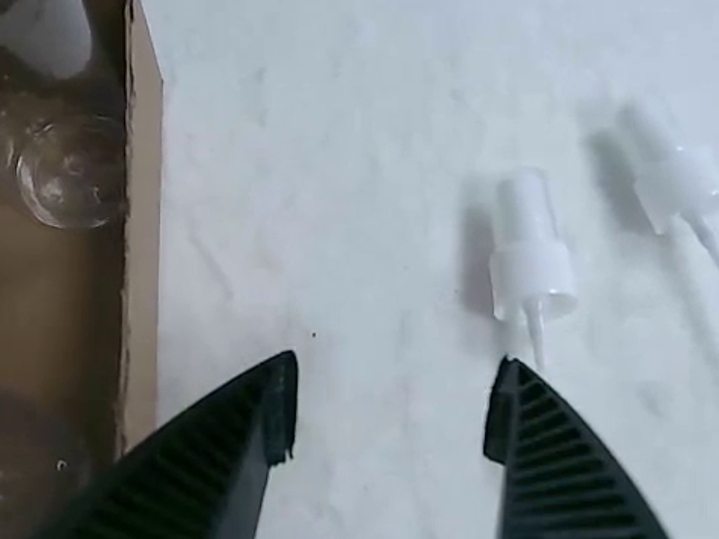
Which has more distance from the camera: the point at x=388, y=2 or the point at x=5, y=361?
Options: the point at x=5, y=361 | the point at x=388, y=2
the point at x=388, y=2
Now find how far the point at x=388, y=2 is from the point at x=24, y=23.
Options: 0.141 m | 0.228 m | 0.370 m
0.141 m
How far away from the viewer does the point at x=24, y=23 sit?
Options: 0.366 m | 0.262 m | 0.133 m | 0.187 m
0.133 m
